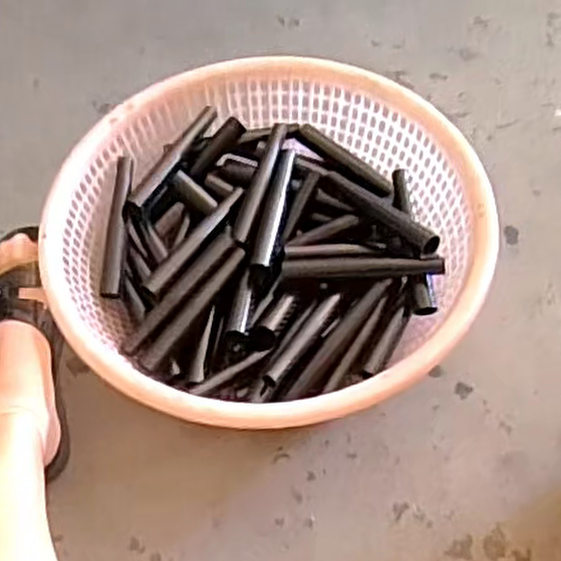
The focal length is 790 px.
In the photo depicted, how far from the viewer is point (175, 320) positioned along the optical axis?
2.450 feet

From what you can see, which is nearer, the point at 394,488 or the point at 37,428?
the point at 37,428

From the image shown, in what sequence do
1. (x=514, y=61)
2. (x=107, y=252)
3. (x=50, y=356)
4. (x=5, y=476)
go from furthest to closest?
(x=514, y=61)
(x=107, y=252)
(x=50, y=356)
(x=5, y=476)

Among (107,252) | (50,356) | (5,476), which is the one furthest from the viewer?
(107,252)

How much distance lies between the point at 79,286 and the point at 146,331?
0.074 meters

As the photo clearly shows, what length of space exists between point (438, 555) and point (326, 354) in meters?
0.198

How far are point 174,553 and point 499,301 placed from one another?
403mm

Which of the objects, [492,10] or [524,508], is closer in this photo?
[524,508]

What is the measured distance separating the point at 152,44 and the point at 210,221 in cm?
35.8

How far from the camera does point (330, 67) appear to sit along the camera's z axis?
83.1cm

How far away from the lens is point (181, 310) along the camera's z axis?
2.455 feet

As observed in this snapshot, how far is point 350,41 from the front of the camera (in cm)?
103.6

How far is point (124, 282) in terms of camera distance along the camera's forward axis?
2.576ft

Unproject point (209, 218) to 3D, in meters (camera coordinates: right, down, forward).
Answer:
(-0.072, -0.062, 0.797)

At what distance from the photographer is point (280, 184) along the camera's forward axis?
797mm

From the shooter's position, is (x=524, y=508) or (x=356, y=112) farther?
(x=356, y=112)

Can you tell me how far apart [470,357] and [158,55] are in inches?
21.97

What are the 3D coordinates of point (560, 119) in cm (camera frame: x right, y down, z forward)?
(32.2, -18.4, 94.0)

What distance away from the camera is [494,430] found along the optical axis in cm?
73.6

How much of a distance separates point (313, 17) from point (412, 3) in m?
0.132

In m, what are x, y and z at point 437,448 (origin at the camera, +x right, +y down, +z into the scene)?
(0.143, 0.154, 0.730)

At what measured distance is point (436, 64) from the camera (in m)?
1.009

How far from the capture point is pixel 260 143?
2.749 ft
